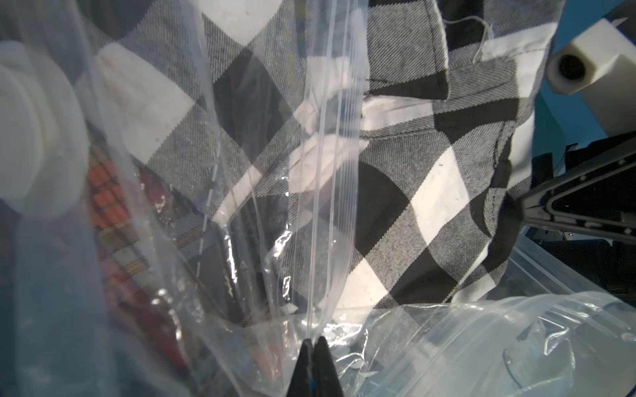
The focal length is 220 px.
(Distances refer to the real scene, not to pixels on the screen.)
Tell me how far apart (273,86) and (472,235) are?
161mm

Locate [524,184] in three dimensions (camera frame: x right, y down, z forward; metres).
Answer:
(0.155, -0.013, 0.165)

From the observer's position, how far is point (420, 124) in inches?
5.12

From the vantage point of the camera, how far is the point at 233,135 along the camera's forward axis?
0.359 feet

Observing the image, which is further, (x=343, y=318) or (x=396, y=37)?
(x=343, y=318)

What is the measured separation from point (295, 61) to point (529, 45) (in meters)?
0.13

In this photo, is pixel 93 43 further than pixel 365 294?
No

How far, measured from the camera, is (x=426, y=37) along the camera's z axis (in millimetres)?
113

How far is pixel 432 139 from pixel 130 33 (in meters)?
0.16

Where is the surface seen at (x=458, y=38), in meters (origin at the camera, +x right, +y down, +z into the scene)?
(0.076, -0.081, 0.117)

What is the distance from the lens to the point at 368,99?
0.12m

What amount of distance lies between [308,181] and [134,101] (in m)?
0.09

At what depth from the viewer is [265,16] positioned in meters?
0.10

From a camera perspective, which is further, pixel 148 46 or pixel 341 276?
pixel 341 276

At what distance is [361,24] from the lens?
0.11 m

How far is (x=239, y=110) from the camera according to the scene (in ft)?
0.35

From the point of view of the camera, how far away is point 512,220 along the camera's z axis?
0.554 feet
